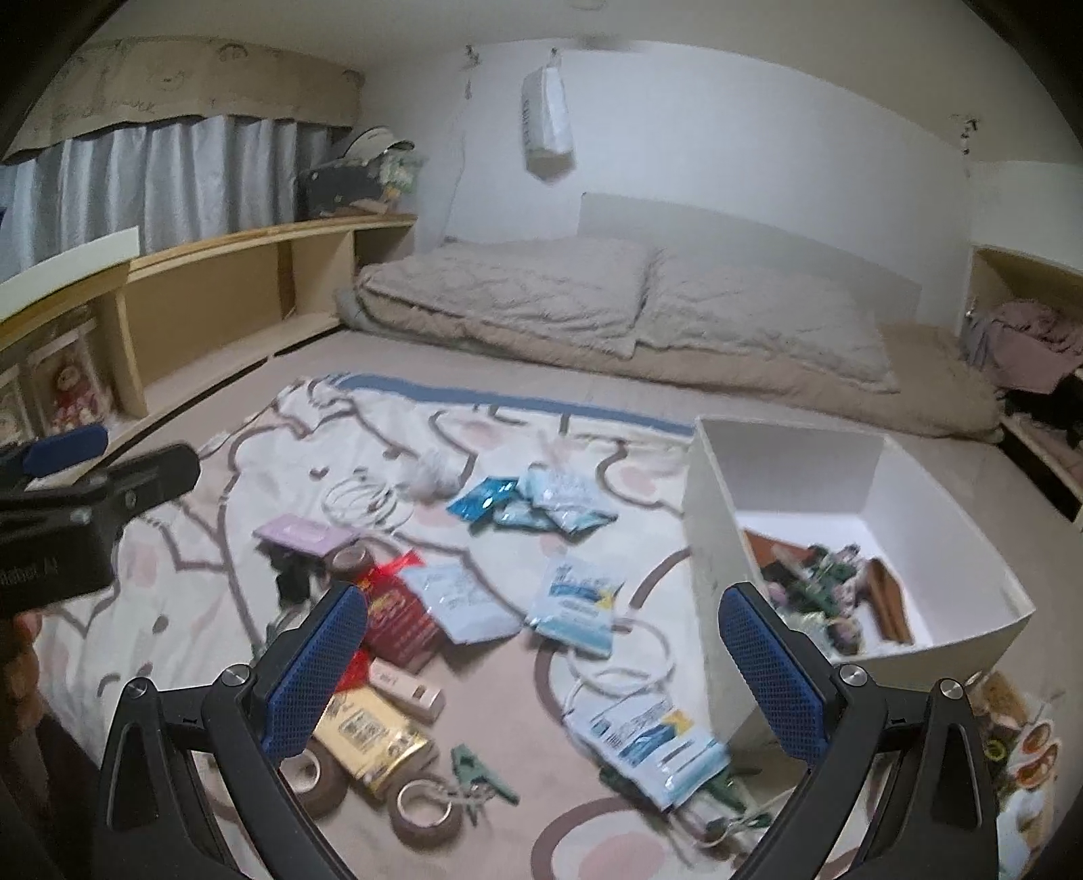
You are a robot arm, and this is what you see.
1. The white box near (795,484) sits toward which compass direction, west or east, if this photo was taken with the camera level and looking north?
A. east
B. west
A.
2. To tow the white box near (795,484) closer to the centre of the photo, which side of it should the rope be tied to, left or right?
A. left
B. right
A.
